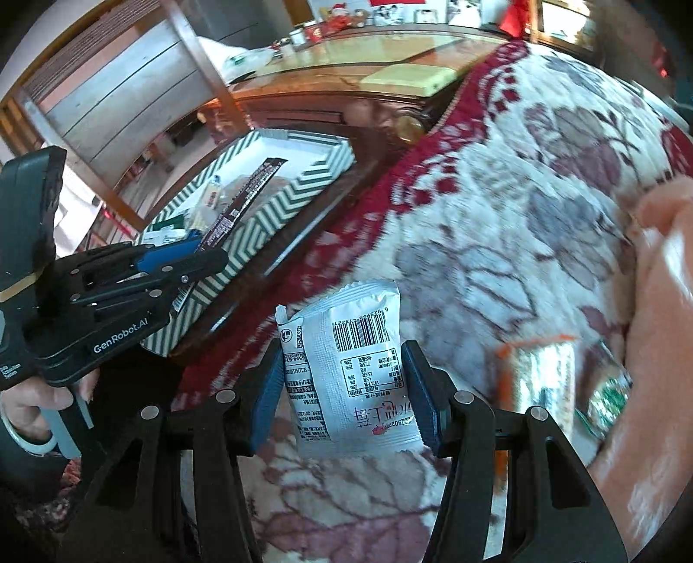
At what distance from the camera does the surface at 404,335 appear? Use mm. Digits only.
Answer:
196
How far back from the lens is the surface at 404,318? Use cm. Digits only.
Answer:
19.7
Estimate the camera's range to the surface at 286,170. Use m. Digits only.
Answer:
0.344
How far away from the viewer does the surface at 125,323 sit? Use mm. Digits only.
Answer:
91
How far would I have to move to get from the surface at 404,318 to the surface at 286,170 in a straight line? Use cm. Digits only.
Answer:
26.6
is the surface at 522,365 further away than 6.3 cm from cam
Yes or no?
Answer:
yes
